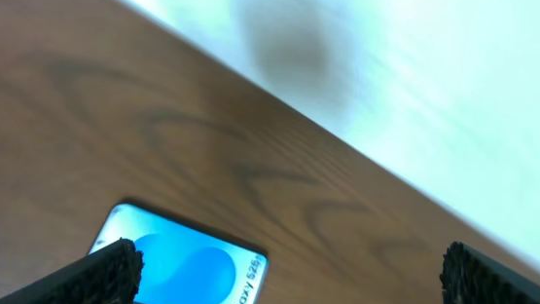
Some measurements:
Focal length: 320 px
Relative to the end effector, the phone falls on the left.
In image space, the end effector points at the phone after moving down.
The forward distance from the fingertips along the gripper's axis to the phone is 5.7 inches.
